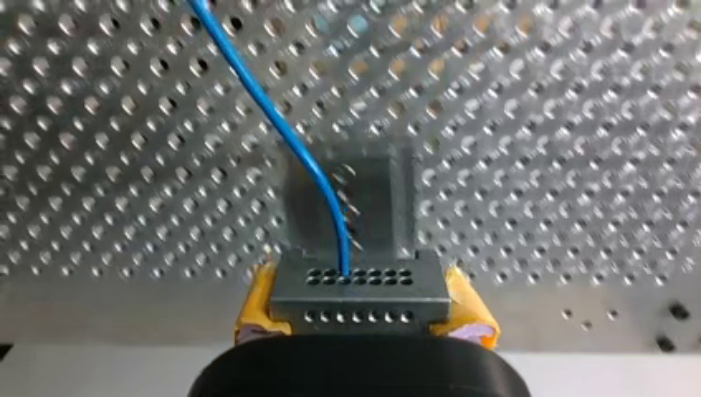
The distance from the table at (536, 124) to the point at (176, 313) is 26.2 cm.
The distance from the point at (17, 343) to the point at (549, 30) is 41.0 cm.
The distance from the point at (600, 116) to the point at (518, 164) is 4.7 cm.
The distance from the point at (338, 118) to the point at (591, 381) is 27.6 cm.
